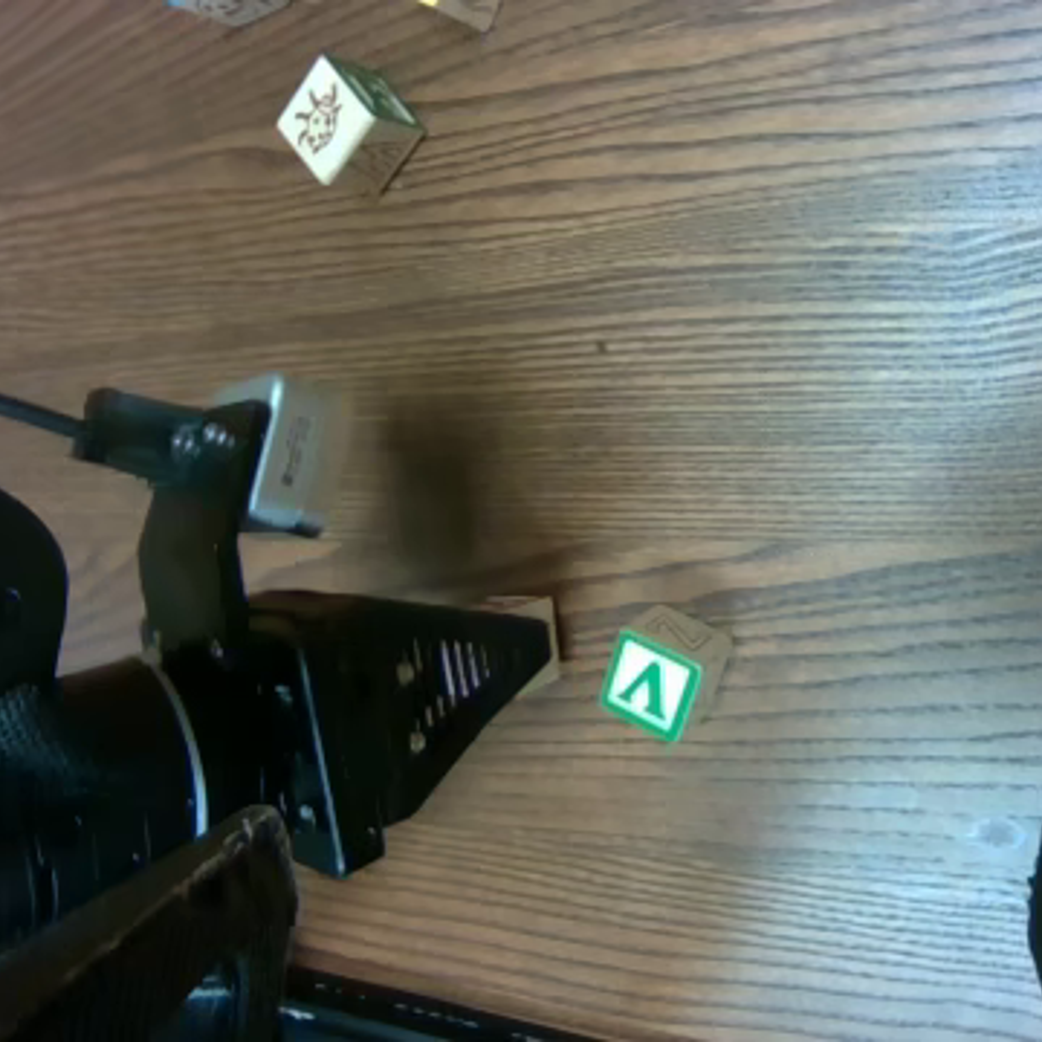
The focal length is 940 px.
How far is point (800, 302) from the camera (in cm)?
28.9
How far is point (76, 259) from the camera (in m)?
0.413
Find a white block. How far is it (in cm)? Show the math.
Position in the image: (354, 131)
Edge pixels: (313, 176), (383, 80)
Span in pixels = √((383 − 313)² + (176 − 80)²) = 119 px
True span ≈ 4.2 cm
Distance = focal length × true span / span in pixels = 940 × 4.2 / 119 = 33.2 cm
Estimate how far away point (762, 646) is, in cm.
31.6
